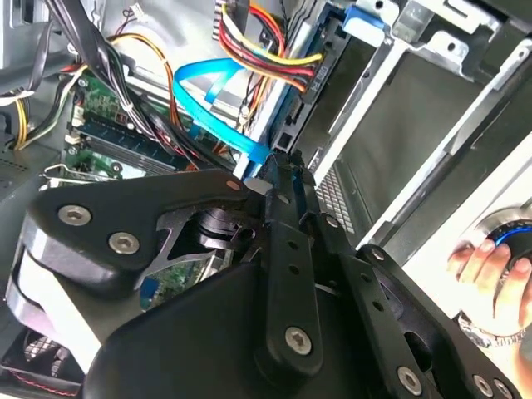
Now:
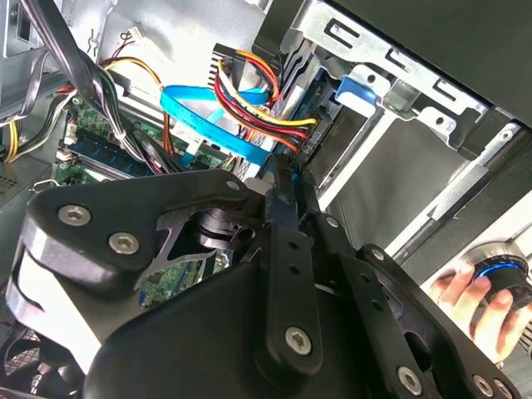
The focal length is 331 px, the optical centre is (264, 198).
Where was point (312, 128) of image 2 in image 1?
[318, 63]
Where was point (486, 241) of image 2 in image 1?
[501, 208]
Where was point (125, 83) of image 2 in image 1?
[129, 63]
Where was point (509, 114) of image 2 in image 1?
[524, 27]
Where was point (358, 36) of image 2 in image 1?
out of view
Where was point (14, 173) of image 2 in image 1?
[24, 160]
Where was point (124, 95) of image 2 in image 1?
[129, 74]
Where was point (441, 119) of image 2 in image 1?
[453, 44]
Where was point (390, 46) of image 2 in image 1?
out of view
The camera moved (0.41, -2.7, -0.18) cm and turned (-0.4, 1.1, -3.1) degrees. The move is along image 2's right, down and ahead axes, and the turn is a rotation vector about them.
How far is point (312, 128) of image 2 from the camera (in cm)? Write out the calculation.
Match in image 1: (318, 63)
Lens distortion: small
With the camera's turn undone = (318, 63) rotated by (0.4, -1.1, 3.1) degrees = (319, 64)
Disparity in y = 64 - 128 = -64 px
Pixels from centre = 64 - 198 = -134 px
Depth = (focal length · move down - pixels from centre · move ahead) / disparity = (331 · (-2.7) - (-134) · (-0.18)) / (-64) = (-893.7 - 24.12) / (-64) = -917.82 / (-64) = 14.3 cm
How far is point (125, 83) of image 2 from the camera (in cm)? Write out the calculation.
Match in image 1: (129, 63)
Lens distortion: small
With the camera's turn undone = (129, 63) rotated by (0.4, -1.1, 3.1) degrees = (129, 52)
Disparity in y = 52 - 83 = -31 px
Pixels from centre = 52 - 198 = -146 px
Depth = (focal length · move down - pixels from centre · move ahead) / disparity = (331 · (-2.7) - (-146) · (-0.18)) / (-31) = (-893.7 - 26.28) / (-31) = -919.98 / (-31) = 29.7 cm
